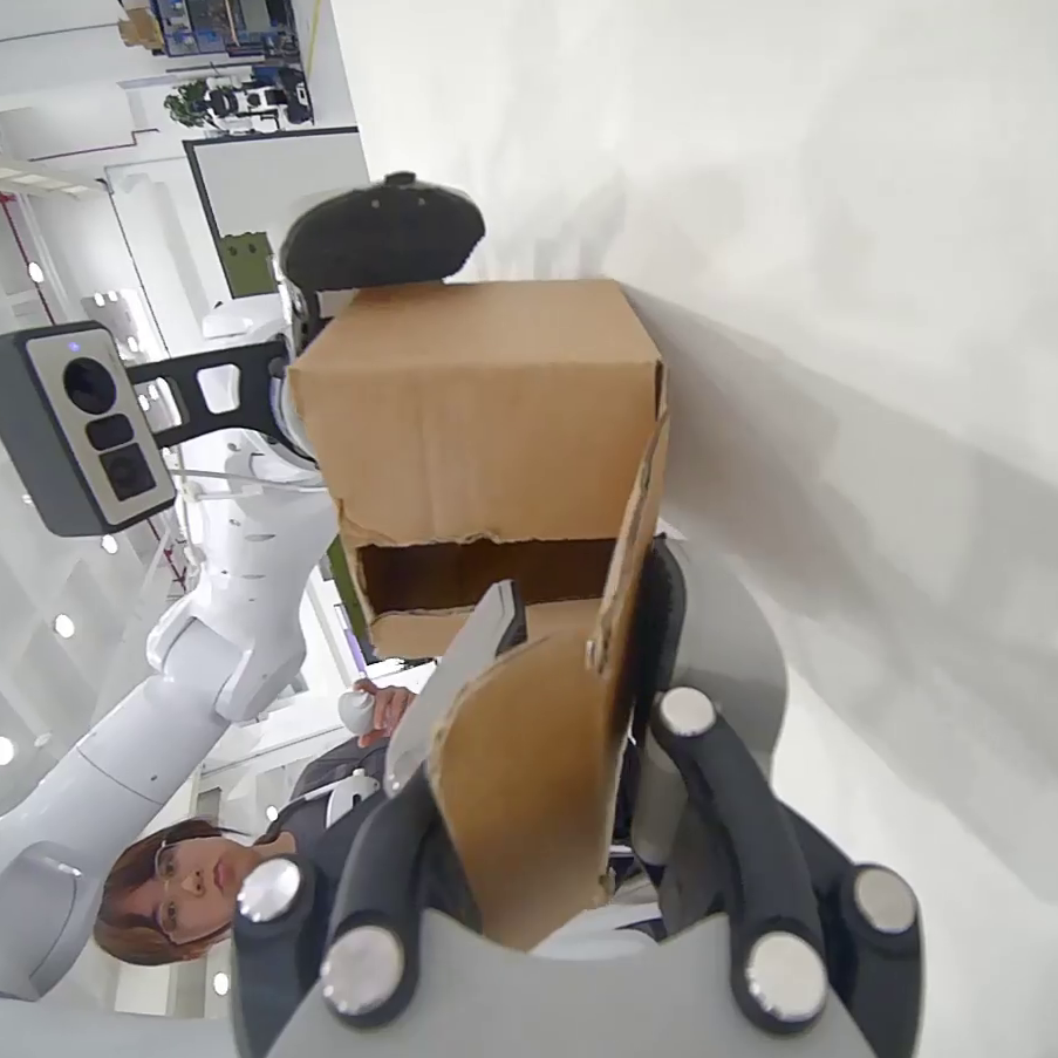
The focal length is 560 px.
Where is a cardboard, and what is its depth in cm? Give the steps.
Location: (482, 427)
Opposite edges: (328, 484), (654, 430)
Size in the image = sqrt((654 - 328)^2 + (484 - 430)^2) = 330 px
Actual size ≈ 7.8 cm
Distance from the camera = focal length * actual size / size in the image = 560 * 7.8 / 330 = 13.2 cm
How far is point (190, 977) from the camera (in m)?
4.034
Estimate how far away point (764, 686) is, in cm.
9.1
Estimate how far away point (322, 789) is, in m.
0.877
